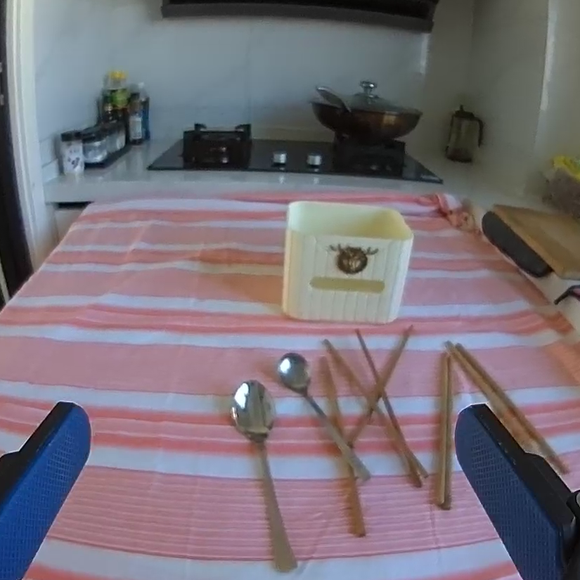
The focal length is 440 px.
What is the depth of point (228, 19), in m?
1.262
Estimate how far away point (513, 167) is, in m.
1.088
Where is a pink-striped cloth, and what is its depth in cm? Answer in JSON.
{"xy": [143, 320], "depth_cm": 55.7}
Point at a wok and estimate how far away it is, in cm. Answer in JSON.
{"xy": [366, 117], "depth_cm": 104.6}
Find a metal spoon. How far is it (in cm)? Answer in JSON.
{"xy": [292, 365], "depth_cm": 46.4}
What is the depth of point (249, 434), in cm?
39.5
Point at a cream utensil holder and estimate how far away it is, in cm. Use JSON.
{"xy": [346, 257], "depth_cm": 52.7}
